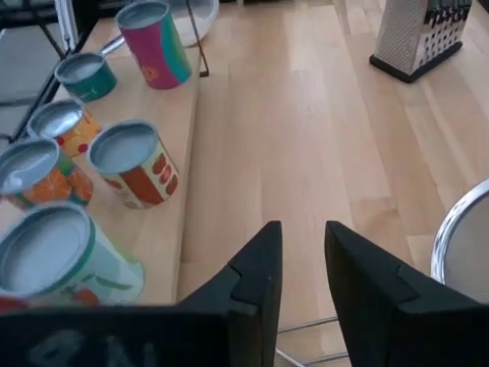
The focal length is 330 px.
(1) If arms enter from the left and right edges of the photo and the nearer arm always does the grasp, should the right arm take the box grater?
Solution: yes
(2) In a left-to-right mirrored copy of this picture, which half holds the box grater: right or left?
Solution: left
